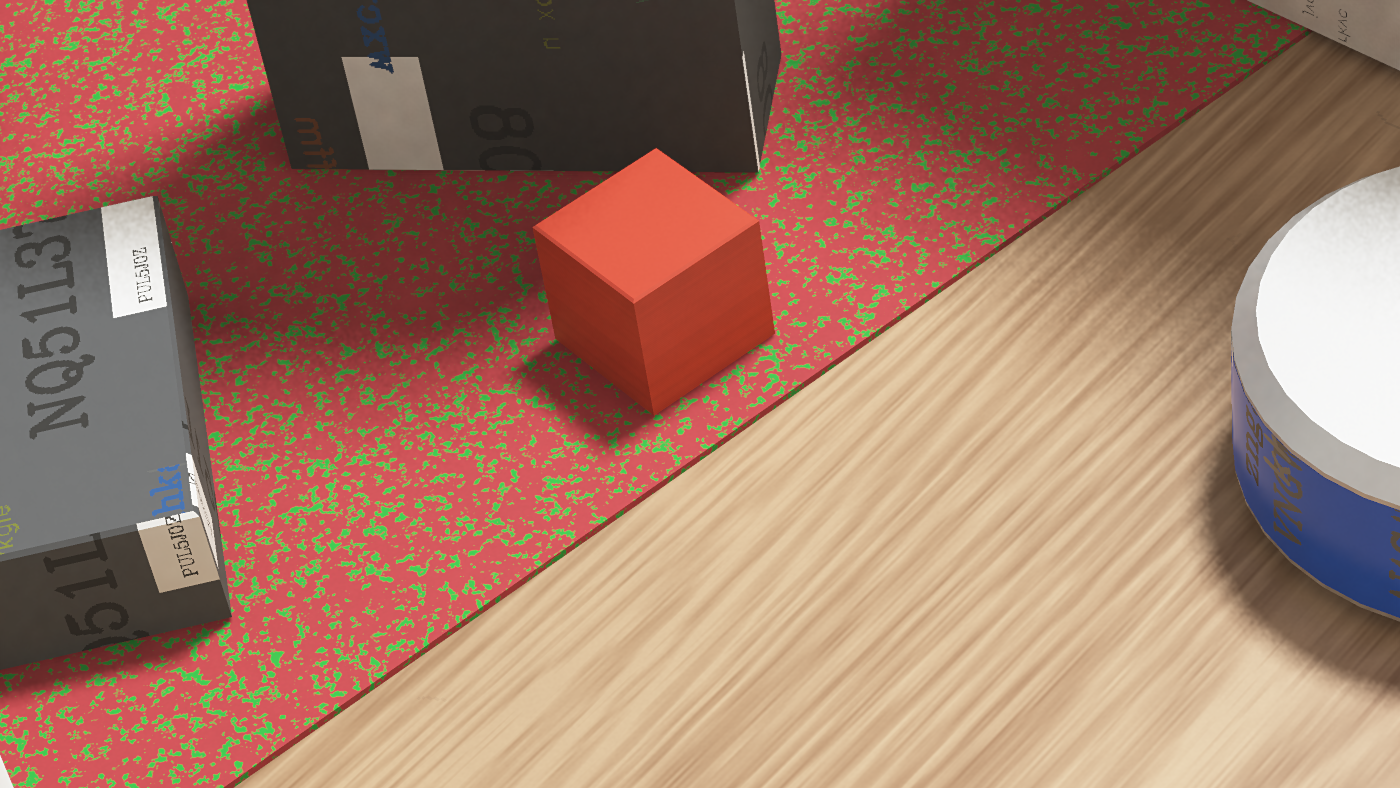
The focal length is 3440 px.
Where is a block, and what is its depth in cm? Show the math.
Pixel: (655, 280)
Opposite edges: (595, 187), (718, 371)
Apparent size = √((718 − 595)² + (371 − 187)²) = 221 px
Physical size ≈ 3.9 cm
Distance from the camera = focal length × physical size ÷ apparent size = 3440 × 3.9 ÷ 221 = 60.7 cm
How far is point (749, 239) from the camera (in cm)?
60.1
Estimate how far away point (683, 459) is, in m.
0.600
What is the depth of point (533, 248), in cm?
64.4
